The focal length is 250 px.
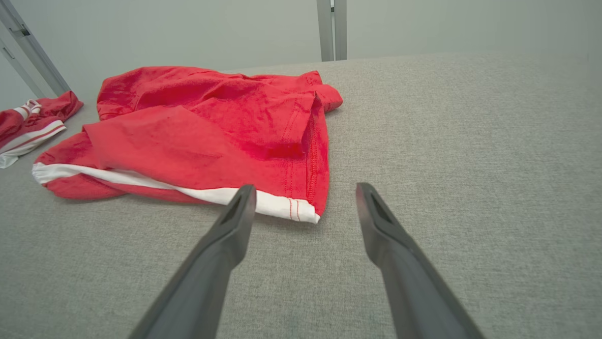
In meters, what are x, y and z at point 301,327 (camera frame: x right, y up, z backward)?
(0.001, -0.098, -0.154)

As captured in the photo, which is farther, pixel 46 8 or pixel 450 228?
pixel 46 8

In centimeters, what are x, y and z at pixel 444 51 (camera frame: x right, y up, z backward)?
(40.4, 33.2, -70.0)

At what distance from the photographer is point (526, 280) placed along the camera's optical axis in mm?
151

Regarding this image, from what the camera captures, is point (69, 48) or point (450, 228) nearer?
point (450, 228)

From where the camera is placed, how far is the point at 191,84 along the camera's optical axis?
276 mm

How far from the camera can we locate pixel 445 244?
17.2 centimetres

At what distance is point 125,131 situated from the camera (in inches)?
9.43

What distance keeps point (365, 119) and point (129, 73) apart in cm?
30.6

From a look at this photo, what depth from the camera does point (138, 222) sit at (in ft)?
0.727

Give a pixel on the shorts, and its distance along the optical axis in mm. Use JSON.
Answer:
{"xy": [205, 131], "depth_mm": 230}

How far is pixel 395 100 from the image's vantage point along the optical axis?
300mm

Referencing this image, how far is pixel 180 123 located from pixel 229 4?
0.623 m

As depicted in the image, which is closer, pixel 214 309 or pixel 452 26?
pixel 214 309

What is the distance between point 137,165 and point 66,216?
10.7 cm

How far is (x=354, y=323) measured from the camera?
0.494 feet

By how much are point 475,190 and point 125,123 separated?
32.4 centimetres

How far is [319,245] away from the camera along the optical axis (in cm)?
18.4
